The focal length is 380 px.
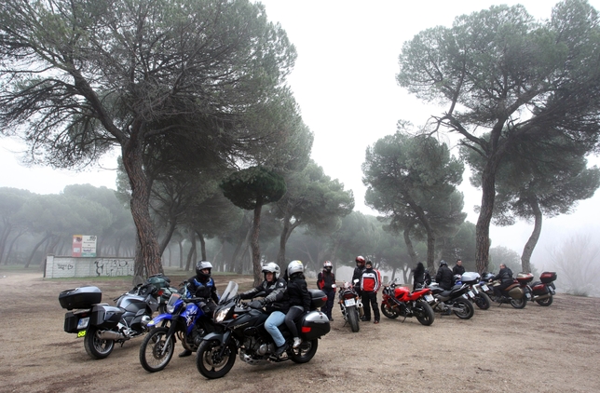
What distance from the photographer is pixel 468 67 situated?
15.4 metres

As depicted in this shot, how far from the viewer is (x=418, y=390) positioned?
12.5 feet

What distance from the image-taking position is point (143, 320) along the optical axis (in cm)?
586

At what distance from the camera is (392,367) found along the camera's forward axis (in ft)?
15.3

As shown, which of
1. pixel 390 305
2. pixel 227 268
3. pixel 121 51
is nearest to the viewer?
pixel 390 305

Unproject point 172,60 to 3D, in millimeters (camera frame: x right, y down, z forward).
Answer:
(-3880, -4164, 11445)

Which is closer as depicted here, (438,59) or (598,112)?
(598,112)

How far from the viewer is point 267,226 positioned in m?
34.6

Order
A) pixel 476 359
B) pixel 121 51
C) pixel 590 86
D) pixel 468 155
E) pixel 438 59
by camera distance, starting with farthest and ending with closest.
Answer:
pixel 468 155, pixel 438 59, pixel 590 86, pixel 121 51, pixel 476 359

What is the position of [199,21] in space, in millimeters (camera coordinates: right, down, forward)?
(-2916, -5086, 10922)

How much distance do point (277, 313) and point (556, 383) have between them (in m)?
3.20

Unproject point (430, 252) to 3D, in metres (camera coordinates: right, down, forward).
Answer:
(7.70, 3.32, 22.08)

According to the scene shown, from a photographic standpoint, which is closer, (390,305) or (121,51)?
(390,305)

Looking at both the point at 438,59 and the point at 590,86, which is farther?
the point at 438,59

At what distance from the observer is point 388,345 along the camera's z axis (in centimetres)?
604

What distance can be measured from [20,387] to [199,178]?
42.7 feet

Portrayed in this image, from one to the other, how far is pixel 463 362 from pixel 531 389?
1069 mm

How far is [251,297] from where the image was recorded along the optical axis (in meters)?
4.85

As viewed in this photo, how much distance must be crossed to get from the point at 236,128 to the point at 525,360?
33.4ft

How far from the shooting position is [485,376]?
4.29 metres

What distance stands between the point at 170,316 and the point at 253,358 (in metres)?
1.19

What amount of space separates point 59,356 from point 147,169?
41.4 feet

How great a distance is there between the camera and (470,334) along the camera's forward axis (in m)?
6.92
